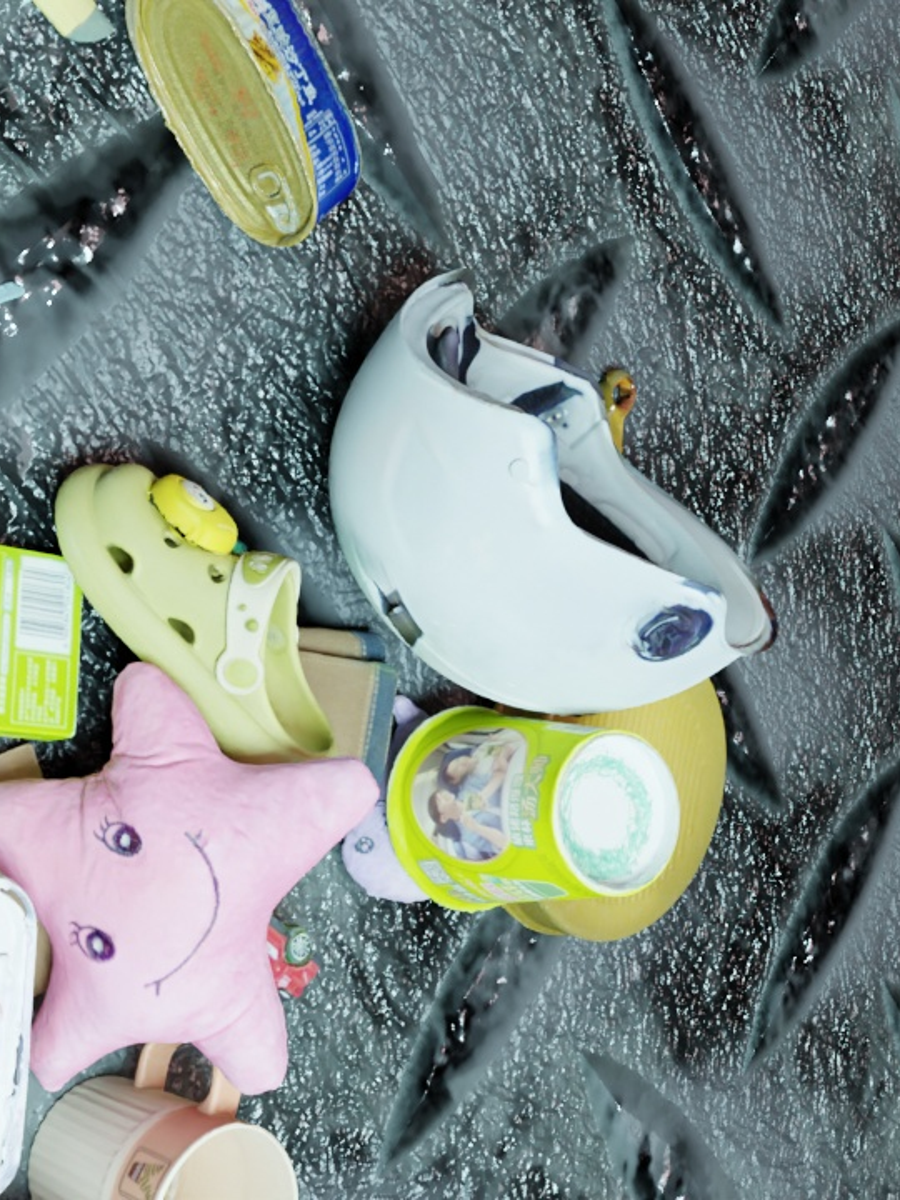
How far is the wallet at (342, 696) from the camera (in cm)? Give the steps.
Endpoints: (375, 634), (376, 779)
Actual span ≈ 7.6 cm
Apparent span = √((376 − 375)² + (779 − 634)²) = 145 px
Focal length ≈ 1530 px
Distance = focal length × actual span ÷ apparent span = 1530 × 7.6 ÷ 145 = 80.2 cm
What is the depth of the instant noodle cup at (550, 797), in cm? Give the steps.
Endpoints: (386, 808), (679, 808)
Actual span ≈ 15.0 cm
Apparent span = 679 − 386 = 293 px
Distance = focal length × actual span ÷ apparent span = 1530 × 15.0 ÷ 293 = 78.3 cm
